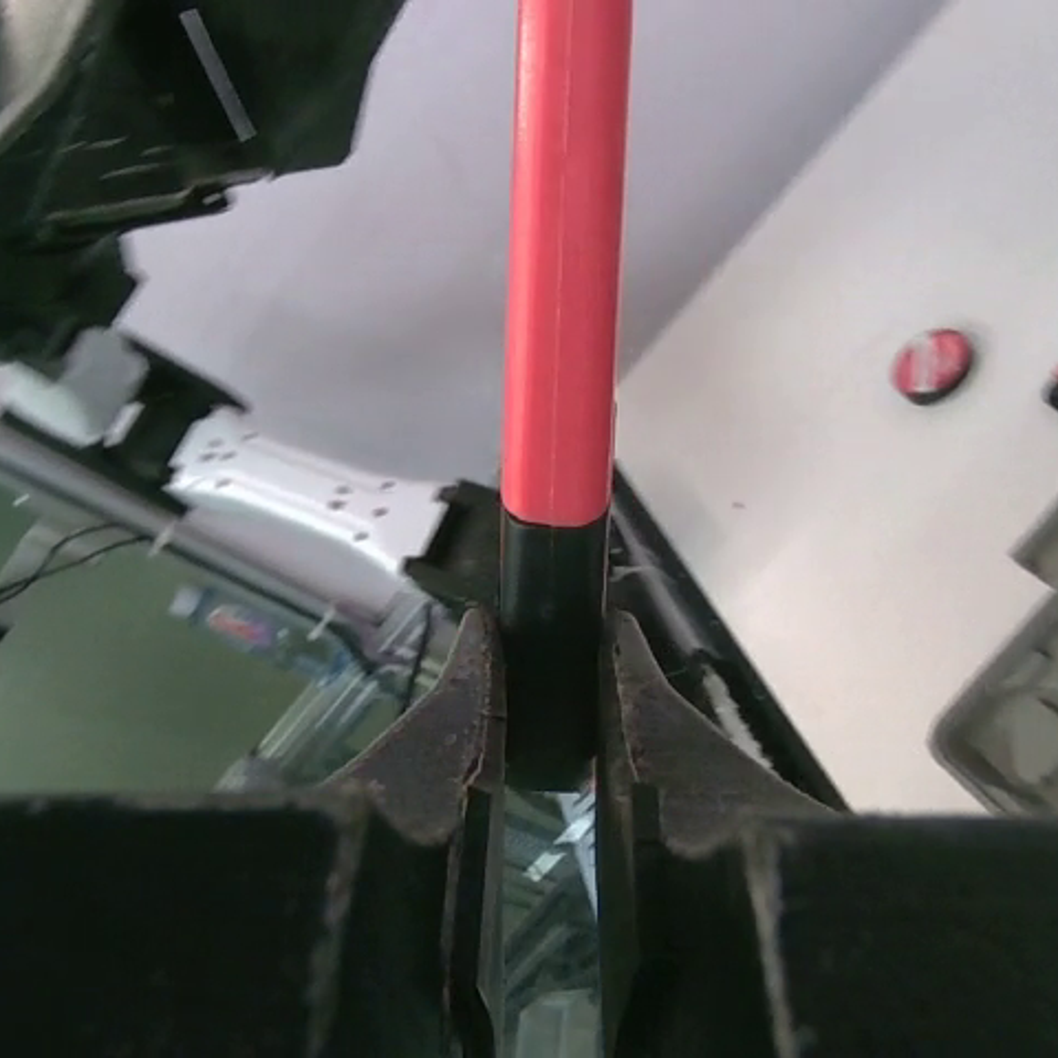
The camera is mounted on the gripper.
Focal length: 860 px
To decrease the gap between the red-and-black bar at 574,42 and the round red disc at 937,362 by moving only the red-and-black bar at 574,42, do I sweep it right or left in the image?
right
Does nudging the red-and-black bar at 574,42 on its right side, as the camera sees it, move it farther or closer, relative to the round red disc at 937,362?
farther
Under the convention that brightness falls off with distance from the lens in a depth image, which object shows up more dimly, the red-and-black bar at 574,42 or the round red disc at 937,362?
the round red disc
